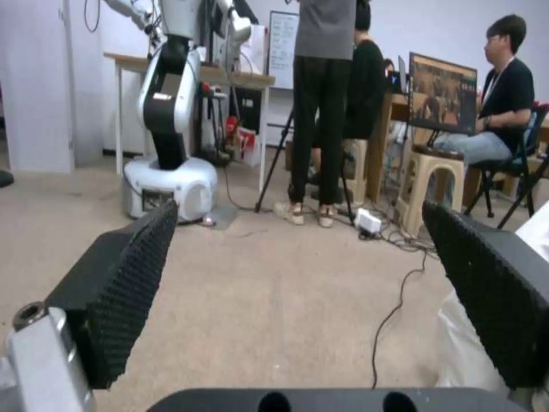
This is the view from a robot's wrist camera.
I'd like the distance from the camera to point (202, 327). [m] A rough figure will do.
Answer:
~0.94 meters
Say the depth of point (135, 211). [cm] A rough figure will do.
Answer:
~153 centimeters
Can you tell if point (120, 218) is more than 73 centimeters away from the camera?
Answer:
Yep
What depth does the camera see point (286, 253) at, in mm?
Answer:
~1458 millimeters
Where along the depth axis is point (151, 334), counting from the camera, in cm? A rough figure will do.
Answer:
~88 centimeters
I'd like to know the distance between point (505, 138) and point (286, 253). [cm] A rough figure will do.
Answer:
~172 centimeters
